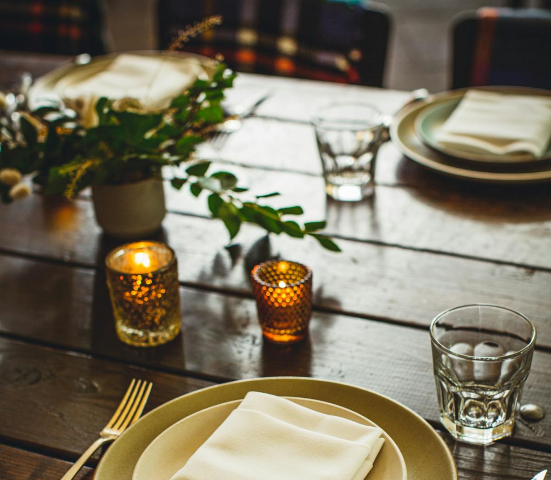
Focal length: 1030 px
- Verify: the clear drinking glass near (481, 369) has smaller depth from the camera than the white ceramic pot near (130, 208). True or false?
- True.
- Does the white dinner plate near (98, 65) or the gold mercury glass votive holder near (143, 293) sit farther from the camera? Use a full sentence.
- Given the white dinner plate near (98, 65) and the gold mercury glass votive holder near (143, 293), the farther one from the lens is the white dinner plate.
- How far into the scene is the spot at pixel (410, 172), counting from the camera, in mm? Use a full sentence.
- Along the camera's viewing axis, the spot at pixel (410, 172) is 1214 millimeters out.
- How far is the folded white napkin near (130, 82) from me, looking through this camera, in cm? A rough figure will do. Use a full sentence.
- The z-distance from the camera to the folded white napkin near (130, 82) is 134 centimeters.
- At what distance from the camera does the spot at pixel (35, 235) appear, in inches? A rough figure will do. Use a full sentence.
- The spot at pixel (35, 235) appears at a camera distance of 45 inches.
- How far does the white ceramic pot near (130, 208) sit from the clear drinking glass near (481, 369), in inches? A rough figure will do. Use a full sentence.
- In the real scene, the clear drinking glass near (481, 369) and the white ceramic pot near (130, 208) are separated by 17 inches, point to point.
